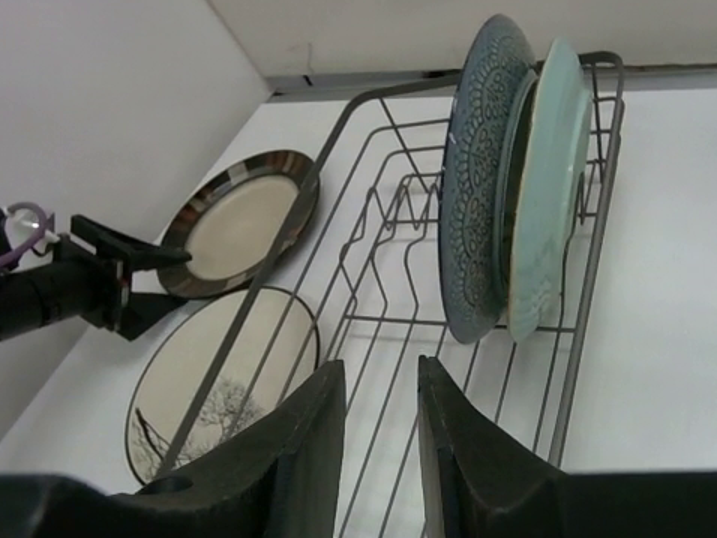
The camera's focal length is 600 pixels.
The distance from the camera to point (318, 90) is 861 millimeters.
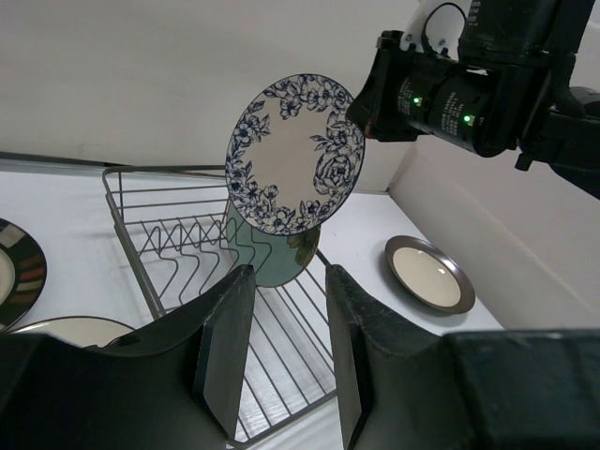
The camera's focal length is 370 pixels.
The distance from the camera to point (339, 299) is 102 millimeters.
